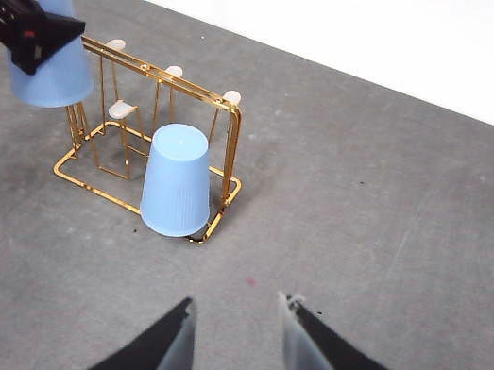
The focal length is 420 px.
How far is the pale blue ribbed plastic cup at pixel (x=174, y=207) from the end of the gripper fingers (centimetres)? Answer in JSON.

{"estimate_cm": 33.6}

